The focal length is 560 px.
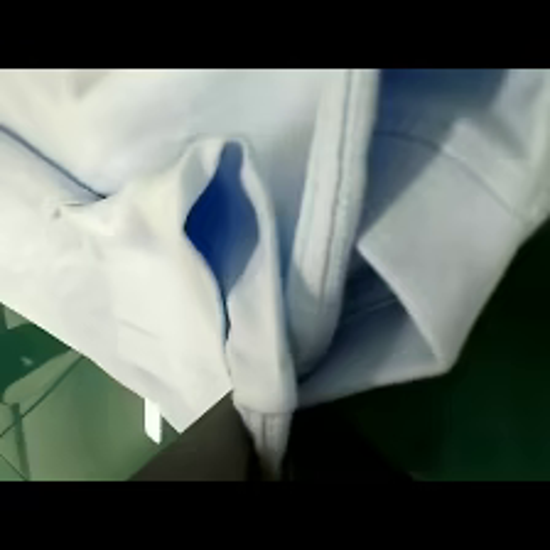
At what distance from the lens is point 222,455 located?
11.3 centimetres

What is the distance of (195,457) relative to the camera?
0.112m

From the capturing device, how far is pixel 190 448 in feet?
0.383

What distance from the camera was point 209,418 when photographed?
0.132m
